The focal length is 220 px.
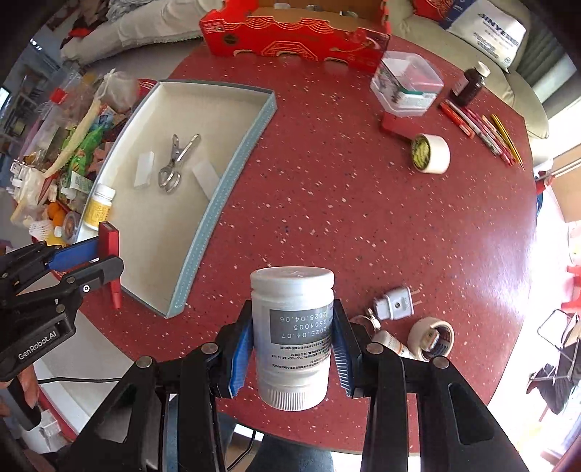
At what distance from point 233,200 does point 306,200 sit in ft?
0.271

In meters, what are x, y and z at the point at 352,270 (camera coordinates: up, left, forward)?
(-0.024, -0.065, 0.235)

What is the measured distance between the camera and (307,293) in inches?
3.39

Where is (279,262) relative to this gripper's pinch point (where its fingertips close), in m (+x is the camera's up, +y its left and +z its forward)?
(0.021, 0.015, 0.108)

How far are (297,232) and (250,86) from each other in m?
0.194

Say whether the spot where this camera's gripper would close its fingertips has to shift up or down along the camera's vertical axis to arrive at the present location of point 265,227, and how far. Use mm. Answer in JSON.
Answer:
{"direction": "up", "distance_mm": 58}

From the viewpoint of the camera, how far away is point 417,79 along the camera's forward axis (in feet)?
0.588

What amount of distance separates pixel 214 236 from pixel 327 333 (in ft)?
0.616

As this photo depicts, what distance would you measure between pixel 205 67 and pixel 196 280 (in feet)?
1.160

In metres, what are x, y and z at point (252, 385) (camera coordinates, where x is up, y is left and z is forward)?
(-0.161, 0.047, 0.223)

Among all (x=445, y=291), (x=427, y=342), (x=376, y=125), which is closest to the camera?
(x=427, y=342)

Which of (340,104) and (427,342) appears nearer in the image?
(427,342)

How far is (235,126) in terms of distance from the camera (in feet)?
0.819

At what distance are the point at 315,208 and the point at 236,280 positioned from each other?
0.117 m

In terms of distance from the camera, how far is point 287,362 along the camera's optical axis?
87 millimetres

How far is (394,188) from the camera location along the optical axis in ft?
0.798

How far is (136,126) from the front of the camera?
24.5cm

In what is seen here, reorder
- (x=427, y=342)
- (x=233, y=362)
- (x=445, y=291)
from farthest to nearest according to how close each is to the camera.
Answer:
(x=445, y=291) > (x=427, y=342) > (x=233, y=362)

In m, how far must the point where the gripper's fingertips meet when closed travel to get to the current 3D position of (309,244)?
0.118

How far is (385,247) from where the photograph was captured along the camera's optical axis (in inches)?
9.32

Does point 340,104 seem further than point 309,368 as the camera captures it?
Yes

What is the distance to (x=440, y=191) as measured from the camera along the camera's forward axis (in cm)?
24.2

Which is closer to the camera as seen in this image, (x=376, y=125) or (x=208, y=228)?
(x=208, y=228)

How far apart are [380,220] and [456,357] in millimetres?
222

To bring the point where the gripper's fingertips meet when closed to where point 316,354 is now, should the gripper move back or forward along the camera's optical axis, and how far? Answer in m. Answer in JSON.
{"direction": "back", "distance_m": 0.040}

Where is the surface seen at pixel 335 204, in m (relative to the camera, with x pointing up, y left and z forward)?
(0.049, -0.047, 0.243)

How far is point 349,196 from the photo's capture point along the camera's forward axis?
243mm
